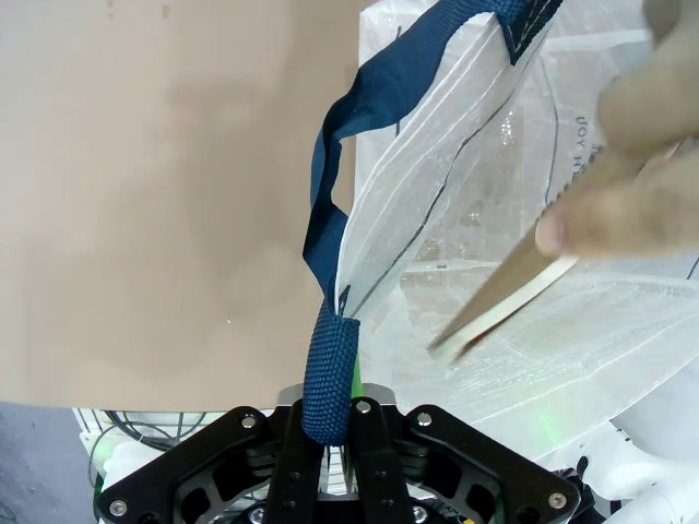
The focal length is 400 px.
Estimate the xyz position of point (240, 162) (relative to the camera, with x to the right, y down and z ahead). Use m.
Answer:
(-0.093, -0.090, 0.323)

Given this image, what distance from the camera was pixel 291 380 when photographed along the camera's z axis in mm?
413

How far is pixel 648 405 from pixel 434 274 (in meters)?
0.68

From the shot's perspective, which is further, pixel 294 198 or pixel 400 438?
pixel 294 198

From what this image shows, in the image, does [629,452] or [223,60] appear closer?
[223,60]

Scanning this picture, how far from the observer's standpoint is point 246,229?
1.133 ft

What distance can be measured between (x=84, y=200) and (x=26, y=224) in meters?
0.08

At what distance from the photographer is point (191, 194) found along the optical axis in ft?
1.06

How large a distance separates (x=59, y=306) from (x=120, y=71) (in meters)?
0.24

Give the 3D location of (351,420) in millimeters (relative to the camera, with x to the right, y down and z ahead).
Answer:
(1, 43, 106)

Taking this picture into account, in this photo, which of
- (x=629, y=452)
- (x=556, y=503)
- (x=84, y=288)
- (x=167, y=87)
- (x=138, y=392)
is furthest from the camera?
(x=629, y=452)

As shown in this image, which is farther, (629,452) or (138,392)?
(629,452)

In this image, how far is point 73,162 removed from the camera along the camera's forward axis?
0.948 feet

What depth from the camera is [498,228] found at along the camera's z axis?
1.285 feet

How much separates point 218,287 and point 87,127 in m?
0.20

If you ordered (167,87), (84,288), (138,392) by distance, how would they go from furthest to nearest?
(138,392), (84,288), (167,87)

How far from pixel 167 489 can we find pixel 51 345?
0.39 metres

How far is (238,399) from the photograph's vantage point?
41.0cm

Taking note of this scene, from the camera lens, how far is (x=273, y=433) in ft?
0.34

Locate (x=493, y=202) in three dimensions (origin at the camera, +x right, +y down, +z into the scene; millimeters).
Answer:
(146, -66, 380)

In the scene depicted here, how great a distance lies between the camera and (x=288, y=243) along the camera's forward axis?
1.173 feet

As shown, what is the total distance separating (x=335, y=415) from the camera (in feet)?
0.34

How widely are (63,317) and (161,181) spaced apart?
0.604 feet
